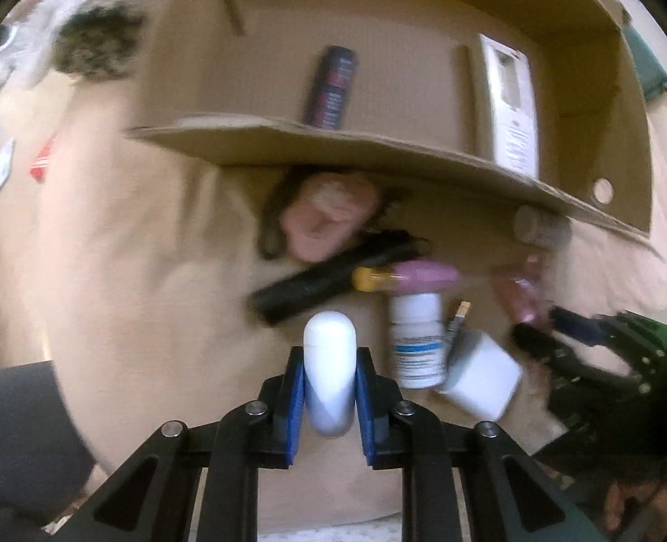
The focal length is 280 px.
**Question:** Report the depth value at pixel (194, 396). Tell me briefly.
**Answer:** 0.123m.

**Question:** How far is pixel (471, 133) away from pixel (463, 77)? Tell me briefly.
**Answer:** My estimate is 0.044m.

**Question:** What's the depth to pixel (515, 251)? Tell me briefly.
**Answer:** Roughly 0.157m.

**Question:** At what distance from the camera does pixel (374, 92) appear? Tell me briefly.
**Answer:** About 0.142m.

**Question:** Guess how far pixel (513, 154) is from the lens. Tell me briefly.
**Answer:** The depth is 0.142m.

**Question:** Of pixel (292, 47) and pixel (471, 133), which is a longer way from the camera? Tell me briefly.
**Answer:** pixel (471, 133)

**Question:** Between pixel (374, 92) and pixel (194, 396), how far is it? Tell me briefly.
**Answer:** 0.201m

**Question:** At what distance from the camera does pixel (463, 77) appear? Tell me briefly.
**Answer:** 0.144m from the camera.

